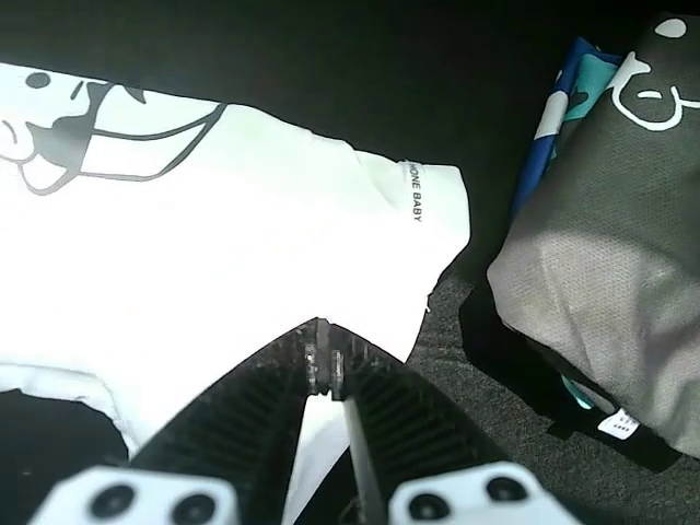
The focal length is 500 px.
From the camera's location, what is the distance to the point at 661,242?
187 millimetres

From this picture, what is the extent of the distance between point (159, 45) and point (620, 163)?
21.4cm

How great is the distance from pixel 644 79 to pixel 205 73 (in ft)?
0.642

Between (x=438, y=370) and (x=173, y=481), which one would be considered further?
(x=438, y=370)

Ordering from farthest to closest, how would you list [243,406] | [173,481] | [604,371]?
[604,371] > [243,406] > [173,481]

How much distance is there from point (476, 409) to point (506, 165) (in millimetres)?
130

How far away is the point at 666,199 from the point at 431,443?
0.156 meters

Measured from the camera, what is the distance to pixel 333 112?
248 millimetres

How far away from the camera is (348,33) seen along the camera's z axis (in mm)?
243

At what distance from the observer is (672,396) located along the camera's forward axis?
0.195 m

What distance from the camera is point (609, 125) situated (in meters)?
0.200

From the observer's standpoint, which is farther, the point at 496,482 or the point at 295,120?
the point at 295,120

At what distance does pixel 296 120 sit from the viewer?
24.8 cm

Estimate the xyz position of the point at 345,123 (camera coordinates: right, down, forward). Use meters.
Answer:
(0.000, -0.067, 0.248)

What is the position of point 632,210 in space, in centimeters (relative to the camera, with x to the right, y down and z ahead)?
(10.9, -1.7, 18.9)

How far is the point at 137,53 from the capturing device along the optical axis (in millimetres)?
243

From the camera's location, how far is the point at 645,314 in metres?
0.186

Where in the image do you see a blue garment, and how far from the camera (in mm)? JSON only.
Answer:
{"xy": [558, 131], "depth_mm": 236}
